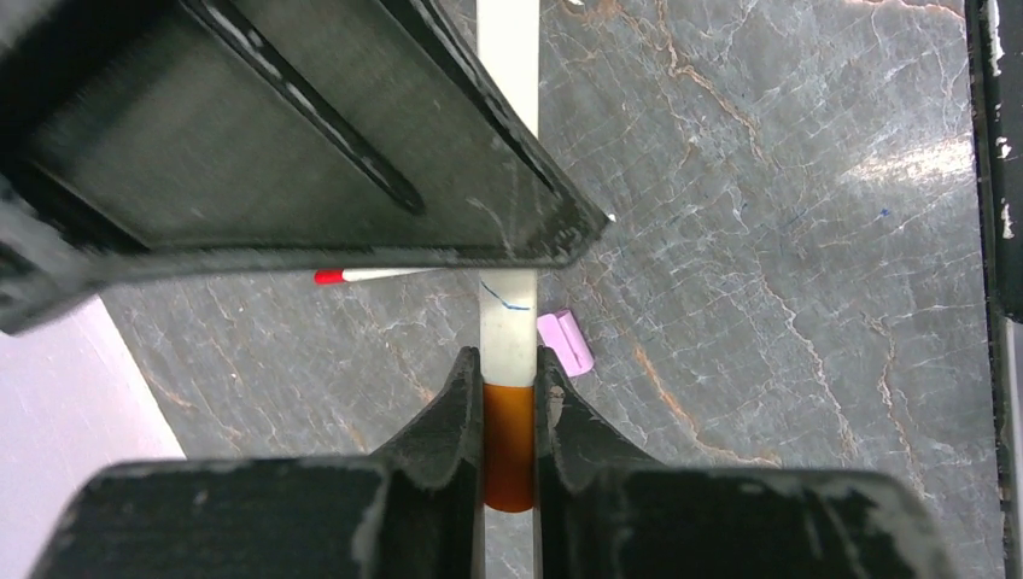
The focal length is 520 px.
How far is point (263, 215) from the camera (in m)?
0.083
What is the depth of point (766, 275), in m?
0.270
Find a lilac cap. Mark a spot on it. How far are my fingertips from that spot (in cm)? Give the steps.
Where the fingertips would meet: pixel (512, 356), depth ≈ 14.9 cm
Lilac cap: pixel (551, 326), depth ≈ 31.3 cm
Ahead = object depth − fingertip depth = 31.3 − 14.9 = 16.4 cm
Right of the fingertips ≈ 2.1 cm
Down from the fingertips ≈ 0.2 cm
Distance = √(ahead² + right² + down²) = √(16.4² + 2.1² + 0.2²) = 16.5 cm
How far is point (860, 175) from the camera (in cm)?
23.8
